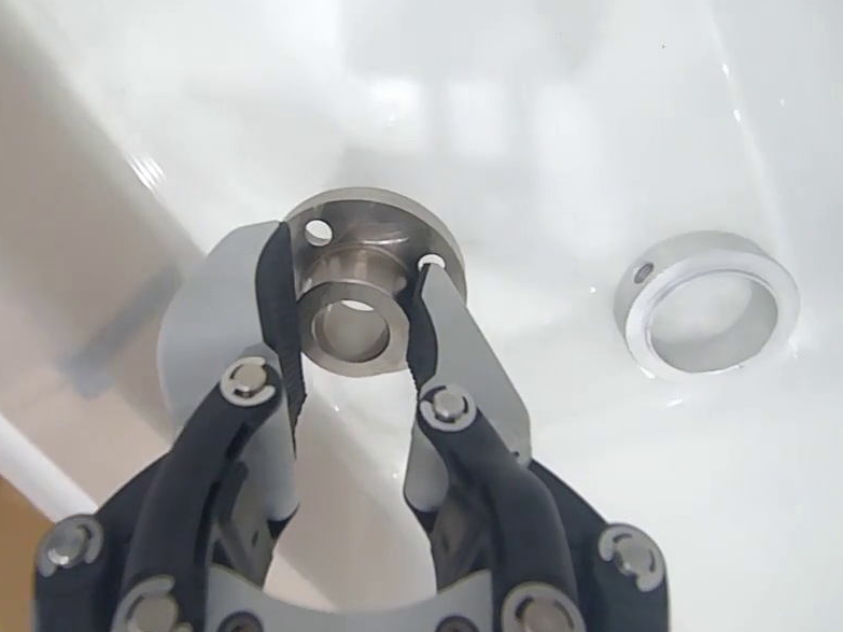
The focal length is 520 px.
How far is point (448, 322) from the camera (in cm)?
11.0
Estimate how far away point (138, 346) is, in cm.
16.3
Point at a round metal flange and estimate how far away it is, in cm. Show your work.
Position in the image: (362, 247)
Opposite edges: (367, 187), (391, 370)
Size in the image = sqrt((391 - 367)^2 + (370 - 187)^2) = 185 px
Actual size: about 4.8 cm
Depth = focal length * actual size / size in the image = 520 * 4.8 / 185 = 13.5 cm
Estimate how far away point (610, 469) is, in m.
0.206
